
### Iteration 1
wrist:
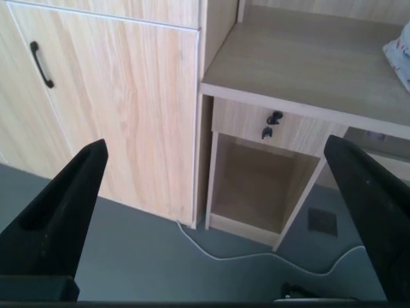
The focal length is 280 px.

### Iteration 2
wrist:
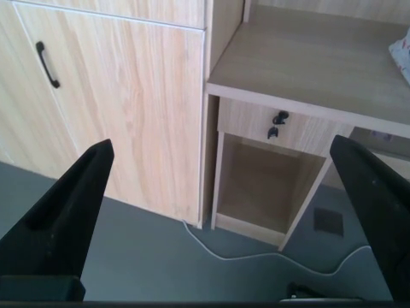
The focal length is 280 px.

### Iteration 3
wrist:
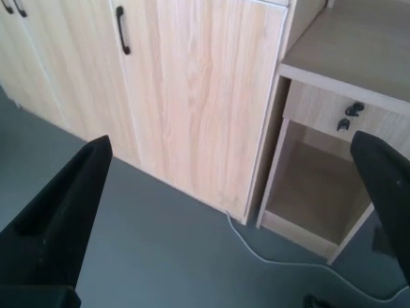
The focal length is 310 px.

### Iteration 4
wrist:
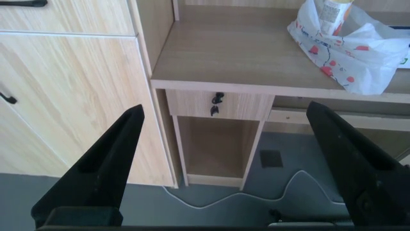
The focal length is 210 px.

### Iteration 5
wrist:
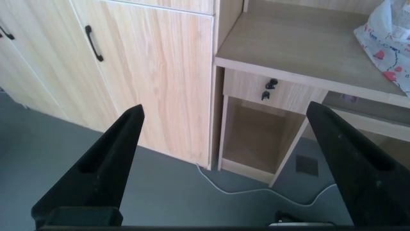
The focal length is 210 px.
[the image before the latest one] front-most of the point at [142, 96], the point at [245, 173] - The point at [142, 96]
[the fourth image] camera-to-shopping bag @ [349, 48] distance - 44.6 centimeters
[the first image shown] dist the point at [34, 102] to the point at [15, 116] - 13.7 centimeters
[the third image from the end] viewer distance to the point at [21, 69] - 113.4 centimeters
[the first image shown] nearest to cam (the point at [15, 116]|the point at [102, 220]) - The point at [15, 116]
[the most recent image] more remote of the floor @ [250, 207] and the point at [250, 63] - The floor @ [250, 207]
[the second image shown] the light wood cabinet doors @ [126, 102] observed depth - 67.4 centimeters
